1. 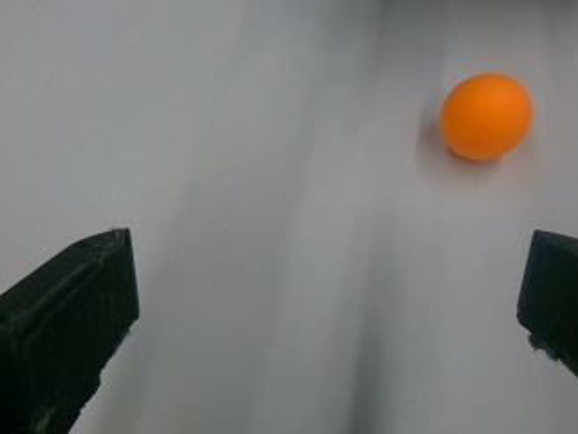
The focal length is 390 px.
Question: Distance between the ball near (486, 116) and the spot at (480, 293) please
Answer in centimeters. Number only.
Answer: 7.8

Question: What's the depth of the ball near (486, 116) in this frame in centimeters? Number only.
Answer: 17.2

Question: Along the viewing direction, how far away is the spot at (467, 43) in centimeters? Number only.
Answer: 23.1

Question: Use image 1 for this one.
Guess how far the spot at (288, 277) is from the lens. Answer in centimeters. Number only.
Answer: 19.1

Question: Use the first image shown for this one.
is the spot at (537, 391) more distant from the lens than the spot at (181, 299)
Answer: no

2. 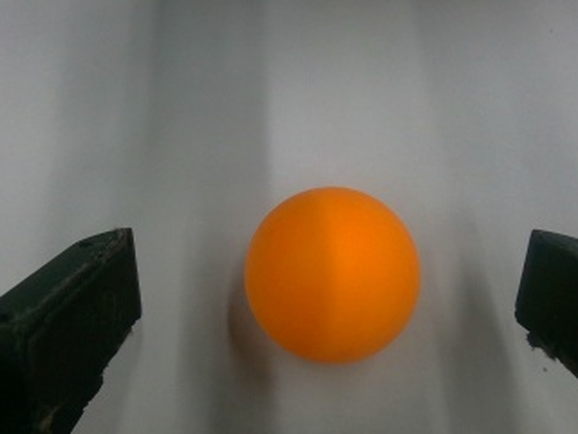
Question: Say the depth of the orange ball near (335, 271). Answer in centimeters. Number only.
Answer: 7.7

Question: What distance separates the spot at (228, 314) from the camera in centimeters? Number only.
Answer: 11.0

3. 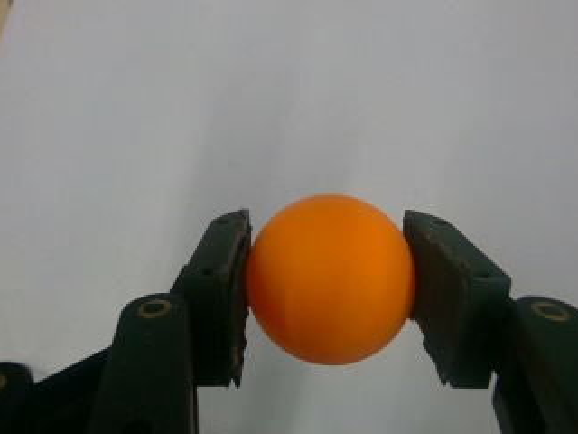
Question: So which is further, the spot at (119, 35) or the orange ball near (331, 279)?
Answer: spot at (119, 35)

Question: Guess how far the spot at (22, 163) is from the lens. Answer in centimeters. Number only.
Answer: 31.3

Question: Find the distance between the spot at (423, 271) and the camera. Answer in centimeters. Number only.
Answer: 8.8

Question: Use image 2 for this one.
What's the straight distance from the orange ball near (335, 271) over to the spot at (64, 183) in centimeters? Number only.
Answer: 9.9

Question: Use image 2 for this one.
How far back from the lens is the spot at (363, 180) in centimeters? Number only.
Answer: 11.9

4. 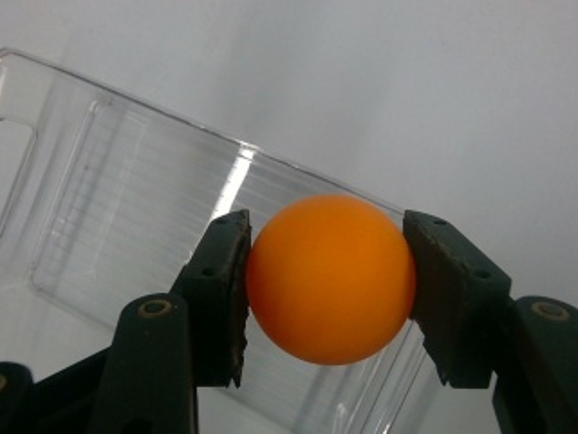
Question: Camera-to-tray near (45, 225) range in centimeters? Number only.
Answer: 29.1

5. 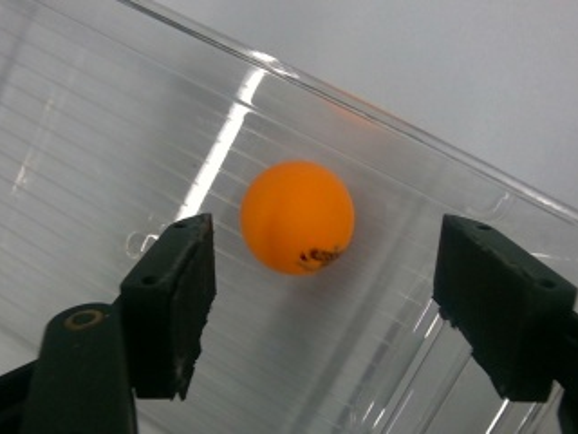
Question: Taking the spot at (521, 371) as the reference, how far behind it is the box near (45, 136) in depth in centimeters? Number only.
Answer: 11.3

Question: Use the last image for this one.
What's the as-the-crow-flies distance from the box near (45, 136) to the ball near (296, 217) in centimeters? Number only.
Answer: 13.6

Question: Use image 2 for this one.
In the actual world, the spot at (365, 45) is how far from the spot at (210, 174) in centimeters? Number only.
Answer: 6.9

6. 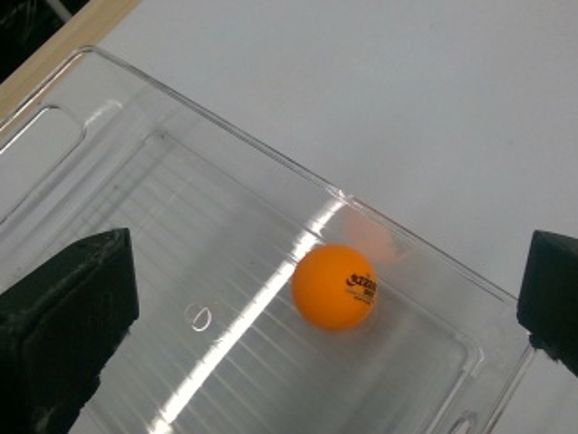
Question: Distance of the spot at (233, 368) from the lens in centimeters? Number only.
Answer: 20.5

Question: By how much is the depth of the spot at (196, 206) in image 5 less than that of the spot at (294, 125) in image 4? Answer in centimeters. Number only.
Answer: 7.8

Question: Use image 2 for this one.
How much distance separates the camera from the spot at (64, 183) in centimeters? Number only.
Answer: 12.8

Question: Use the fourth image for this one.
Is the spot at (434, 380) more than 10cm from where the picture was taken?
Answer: yes

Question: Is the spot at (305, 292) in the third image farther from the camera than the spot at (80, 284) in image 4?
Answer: no

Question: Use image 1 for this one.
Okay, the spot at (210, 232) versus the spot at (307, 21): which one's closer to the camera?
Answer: spot at (210, 232)

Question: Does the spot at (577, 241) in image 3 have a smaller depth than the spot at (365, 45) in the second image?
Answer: no

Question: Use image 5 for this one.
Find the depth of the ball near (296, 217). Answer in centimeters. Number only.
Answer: 12.7

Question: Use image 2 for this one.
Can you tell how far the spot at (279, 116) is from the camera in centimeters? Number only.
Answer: 12.8

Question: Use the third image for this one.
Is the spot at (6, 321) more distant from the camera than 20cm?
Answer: yes

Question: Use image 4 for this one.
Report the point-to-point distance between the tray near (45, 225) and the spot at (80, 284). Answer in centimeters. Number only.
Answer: 5.3

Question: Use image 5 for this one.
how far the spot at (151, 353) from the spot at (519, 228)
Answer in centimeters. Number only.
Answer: 14.2

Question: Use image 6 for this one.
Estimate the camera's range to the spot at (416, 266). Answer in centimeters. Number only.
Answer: 20.4

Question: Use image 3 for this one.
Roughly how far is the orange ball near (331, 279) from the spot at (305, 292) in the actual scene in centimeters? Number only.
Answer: 0.6

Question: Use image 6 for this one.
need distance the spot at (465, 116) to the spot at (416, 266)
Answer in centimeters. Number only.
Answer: 9.9

